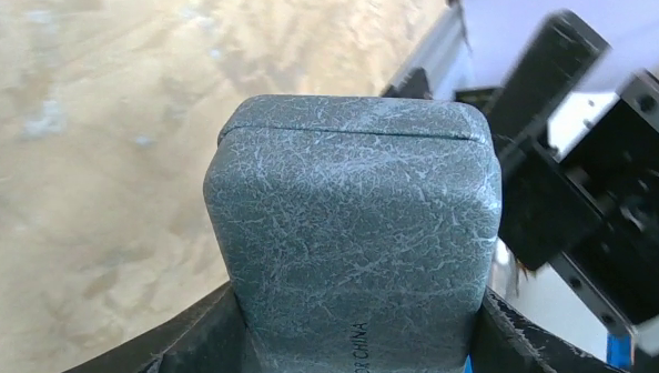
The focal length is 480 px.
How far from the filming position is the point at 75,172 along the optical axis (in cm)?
22.9

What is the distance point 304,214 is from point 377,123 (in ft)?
0.09

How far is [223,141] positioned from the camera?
0.11 meters

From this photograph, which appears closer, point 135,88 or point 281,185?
point 281,185

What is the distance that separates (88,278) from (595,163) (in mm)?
228

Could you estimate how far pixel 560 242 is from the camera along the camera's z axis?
0.19 metres

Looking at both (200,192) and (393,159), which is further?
(200,192)

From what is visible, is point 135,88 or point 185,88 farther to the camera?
point 185,88

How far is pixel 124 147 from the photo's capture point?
25.0 centimetres

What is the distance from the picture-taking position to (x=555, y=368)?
0.08m

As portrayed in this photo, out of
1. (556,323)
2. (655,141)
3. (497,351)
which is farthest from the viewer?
(556,323)

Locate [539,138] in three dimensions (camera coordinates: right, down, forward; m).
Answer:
(0.082, -0.019, 0.179)

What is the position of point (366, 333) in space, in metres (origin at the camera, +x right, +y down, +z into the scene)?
(0.010, 0.039, 0.124)

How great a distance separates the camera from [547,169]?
0.18 m

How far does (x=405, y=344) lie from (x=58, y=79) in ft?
0.63

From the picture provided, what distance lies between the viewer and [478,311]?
0.379 feet

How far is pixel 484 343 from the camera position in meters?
0.11

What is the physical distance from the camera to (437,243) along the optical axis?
0.10m

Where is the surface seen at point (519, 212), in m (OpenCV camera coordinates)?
(0.082, 0.011, 0.197)

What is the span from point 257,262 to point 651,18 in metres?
0.67

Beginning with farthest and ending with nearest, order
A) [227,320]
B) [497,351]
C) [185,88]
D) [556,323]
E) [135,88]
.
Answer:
[556,323]
[185,88]
[135,88]
[227,320]
[497,351]

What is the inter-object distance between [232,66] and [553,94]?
0.701ft

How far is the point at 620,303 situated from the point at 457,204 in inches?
5.49
